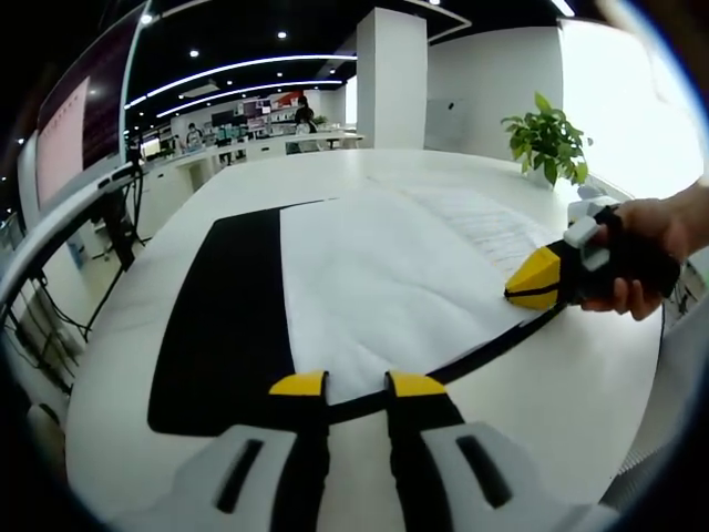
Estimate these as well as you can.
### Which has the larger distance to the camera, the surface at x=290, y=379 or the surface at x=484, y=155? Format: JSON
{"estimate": "surface at x=484, y=155"}

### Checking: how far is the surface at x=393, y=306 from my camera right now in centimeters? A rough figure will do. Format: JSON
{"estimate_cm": 16}

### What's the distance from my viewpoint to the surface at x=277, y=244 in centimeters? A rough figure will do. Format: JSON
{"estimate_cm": 25}

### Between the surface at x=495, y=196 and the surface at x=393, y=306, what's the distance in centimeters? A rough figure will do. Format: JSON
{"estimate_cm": 42}

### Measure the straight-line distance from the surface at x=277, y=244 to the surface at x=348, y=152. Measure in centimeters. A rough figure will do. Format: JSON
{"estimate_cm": 75}

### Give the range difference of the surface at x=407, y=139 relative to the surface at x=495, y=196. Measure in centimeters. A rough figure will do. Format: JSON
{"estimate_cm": 219}

